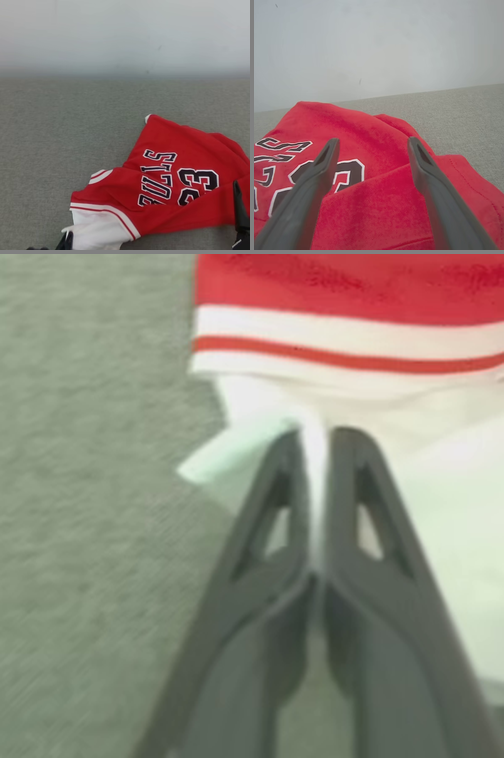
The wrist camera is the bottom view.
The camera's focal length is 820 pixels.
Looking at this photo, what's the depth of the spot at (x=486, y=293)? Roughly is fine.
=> 169 mm
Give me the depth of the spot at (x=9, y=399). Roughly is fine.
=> 167 mm
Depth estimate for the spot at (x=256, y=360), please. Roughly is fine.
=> 170 mm
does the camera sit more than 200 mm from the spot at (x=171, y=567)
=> no
